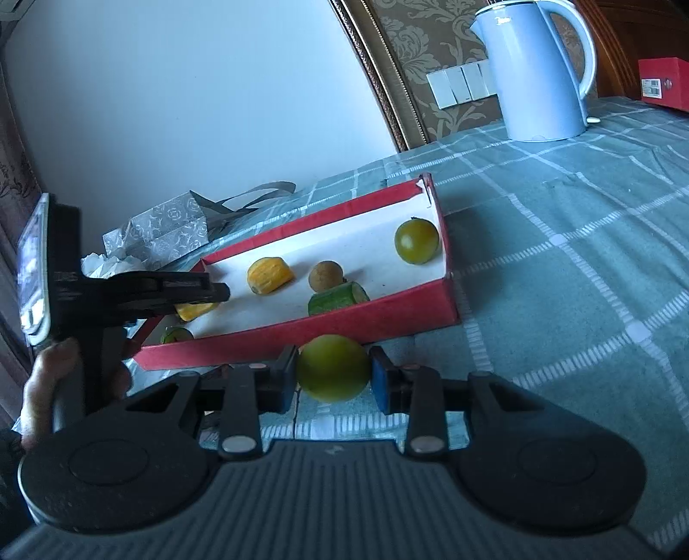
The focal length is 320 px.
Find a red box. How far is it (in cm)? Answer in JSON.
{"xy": [364, 220], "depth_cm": 35.0}
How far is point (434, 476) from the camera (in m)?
0.05
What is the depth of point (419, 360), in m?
0.17
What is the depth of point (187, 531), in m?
0.03
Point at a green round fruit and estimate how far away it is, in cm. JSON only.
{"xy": [333, 366], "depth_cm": 12.1}
